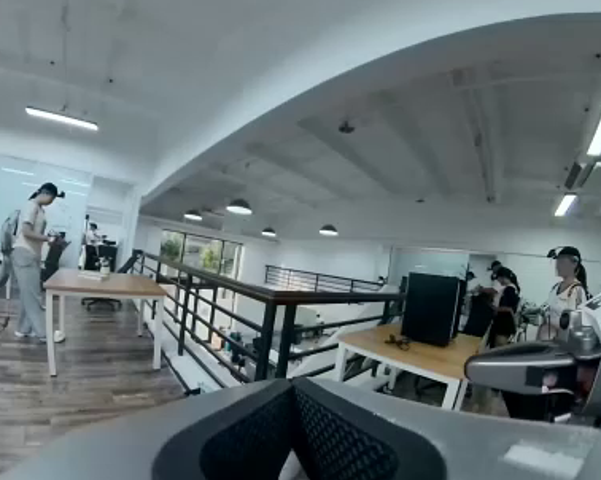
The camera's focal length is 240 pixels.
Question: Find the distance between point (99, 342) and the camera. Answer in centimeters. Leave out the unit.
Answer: 202

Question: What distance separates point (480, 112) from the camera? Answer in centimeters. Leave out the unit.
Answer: 249

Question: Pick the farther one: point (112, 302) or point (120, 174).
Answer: point (120, 174)

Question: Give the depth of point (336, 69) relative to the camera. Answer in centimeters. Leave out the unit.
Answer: 115

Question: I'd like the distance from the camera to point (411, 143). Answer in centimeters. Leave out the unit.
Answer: 377

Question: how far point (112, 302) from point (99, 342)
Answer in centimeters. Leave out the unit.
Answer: 191

